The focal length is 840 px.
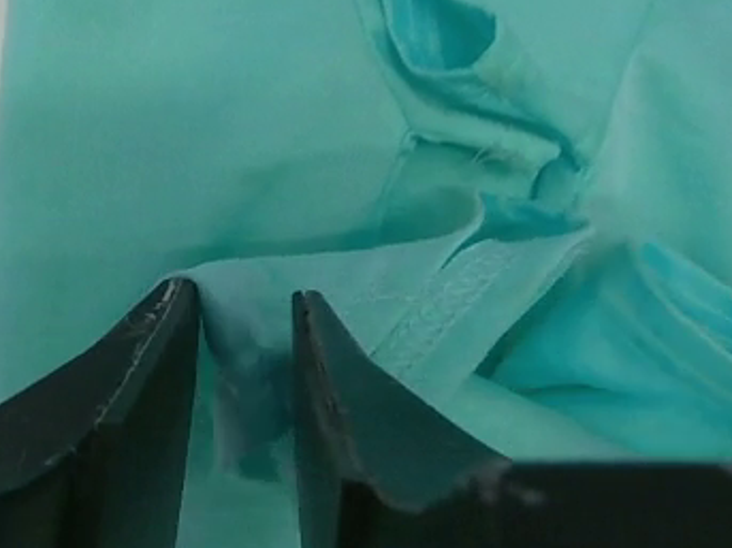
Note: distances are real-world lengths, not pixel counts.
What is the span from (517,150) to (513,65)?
0.080 feet

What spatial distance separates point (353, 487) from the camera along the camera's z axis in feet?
0.221

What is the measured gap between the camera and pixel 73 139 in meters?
0.205

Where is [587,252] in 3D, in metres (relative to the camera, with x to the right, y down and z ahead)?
(0.064, -0.007, 0.253)

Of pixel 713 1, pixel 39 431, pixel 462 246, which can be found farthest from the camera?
pixel 713 1

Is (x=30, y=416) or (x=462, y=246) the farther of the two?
(x=462, y=246)

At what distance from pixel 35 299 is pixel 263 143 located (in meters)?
0.072

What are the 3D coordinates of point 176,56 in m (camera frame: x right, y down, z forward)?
(-0.049, -0.057, 0.211)

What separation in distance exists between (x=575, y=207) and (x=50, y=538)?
0.708 ft

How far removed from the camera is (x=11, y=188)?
0.200 metres

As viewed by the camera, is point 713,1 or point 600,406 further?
point 713,1

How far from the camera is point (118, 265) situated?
0.212m

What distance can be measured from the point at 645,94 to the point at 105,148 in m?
0.166

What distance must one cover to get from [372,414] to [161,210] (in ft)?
0.458

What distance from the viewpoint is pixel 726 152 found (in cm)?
28.2

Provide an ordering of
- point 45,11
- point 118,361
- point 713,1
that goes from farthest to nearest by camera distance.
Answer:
point 713,1 > point 45,11 > point 118,361

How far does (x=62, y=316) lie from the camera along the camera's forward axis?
20.8 centimetres

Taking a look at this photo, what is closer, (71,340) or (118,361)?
(118,361)

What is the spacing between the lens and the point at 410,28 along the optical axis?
233 mm

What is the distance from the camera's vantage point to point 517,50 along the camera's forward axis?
0.786 ft

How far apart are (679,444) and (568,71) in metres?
0.109

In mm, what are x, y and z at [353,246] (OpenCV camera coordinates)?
(-4, -8, 235)

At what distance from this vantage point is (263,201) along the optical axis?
0.224 m
